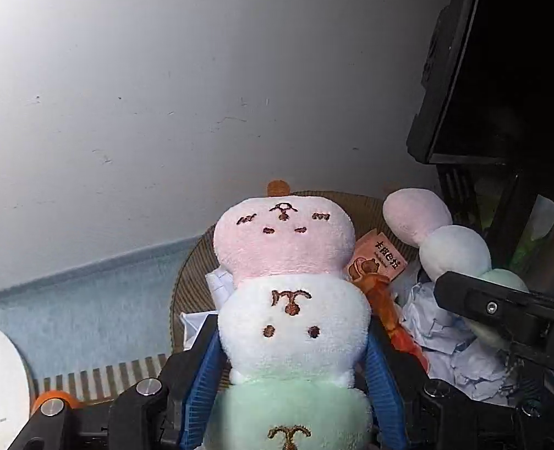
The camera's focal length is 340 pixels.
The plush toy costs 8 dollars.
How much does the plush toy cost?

The plush toy costs 8 dollars.

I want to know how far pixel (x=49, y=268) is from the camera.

23.1 cm

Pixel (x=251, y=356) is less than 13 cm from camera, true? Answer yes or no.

yes

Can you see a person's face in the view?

No, there isn't one.

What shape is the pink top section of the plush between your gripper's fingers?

It is a rounded, puffy oval.

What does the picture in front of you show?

A gripper with blue pads is around a plush toy of stacked pink, white and green animal heads, with crumpled white paper and a dark screen-like object nearby.

